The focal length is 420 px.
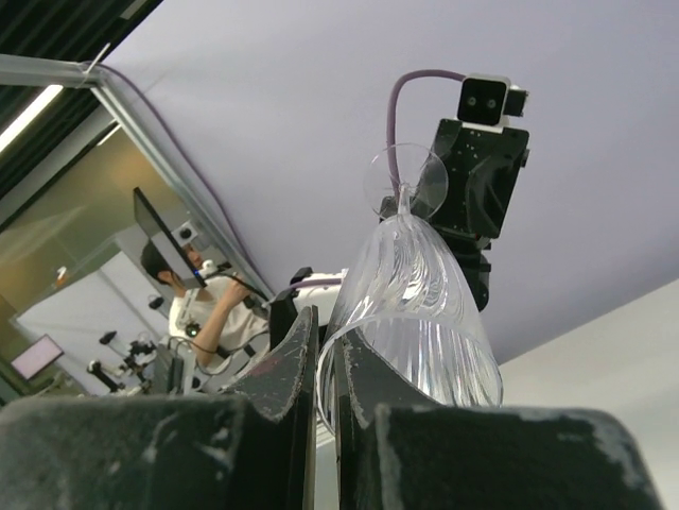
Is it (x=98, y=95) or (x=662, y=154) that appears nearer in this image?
(x=662, y=154)

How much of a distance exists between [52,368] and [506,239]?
3506 mm

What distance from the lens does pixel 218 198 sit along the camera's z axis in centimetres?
85.5

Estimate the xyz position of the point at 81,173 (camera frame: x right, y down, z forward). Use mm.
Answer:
(-2243, -737, 3575)

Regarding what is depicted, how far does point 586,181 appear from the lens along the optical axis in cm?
75.2

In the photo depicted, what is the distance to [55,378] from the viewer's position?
10.214ft

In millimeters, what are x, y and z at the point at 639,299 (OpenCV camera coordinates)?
(550, 74, 754)

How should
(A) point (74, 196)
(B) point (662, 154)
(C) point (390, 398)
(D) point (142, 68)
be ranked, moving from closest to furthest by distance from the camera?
(C) point (390, 398)
(B) point (662, 154)
(D) point (142, 68)
(A) point (74, 196)

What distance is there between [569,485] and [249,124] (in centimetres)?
83.1

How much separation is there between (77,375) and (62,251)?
1.282m

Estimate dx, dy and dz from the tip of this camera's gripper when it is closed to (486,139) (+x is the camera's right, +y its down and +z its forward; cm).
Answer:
(13.2, -12.3, 21.1)

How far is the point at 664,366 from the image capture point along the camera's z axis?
612 millimetres

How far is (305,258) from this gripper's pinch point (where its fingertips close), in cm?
73.2

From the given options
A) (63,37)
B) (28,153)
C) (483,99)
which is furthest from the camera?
(28,153)

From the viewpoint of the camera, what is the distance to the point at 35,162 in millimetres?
3536

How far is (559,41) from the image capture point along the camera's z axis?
0.680 metres

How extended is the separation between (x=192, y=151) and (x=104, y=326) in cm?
308.6

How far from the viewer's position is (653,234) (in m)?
0.769

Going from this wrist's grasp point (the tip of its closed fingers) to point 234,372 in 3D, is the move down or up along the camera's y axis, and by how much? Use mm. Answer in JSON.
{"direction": "down", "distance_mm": 223}

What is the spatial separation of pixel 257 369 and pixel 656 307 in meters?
0.842

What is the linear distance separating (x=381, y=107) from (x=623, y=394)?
23.83 inches

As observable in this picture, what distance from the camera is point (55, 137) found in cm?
341.1

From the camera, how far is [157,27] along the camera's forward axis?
0.752 m

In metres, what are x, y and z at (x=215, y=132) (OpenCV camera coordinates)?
(-0.241, -0.246, 0.807)

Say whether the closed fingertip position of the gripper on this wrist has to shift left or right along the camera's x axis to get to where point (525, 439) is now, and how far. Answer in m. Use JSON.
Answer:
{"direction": "right", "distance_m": 0.018}

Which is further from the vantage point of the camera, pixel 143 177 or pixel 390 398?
pixel 143 177

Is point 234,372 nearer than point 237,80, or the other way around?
point 237,80
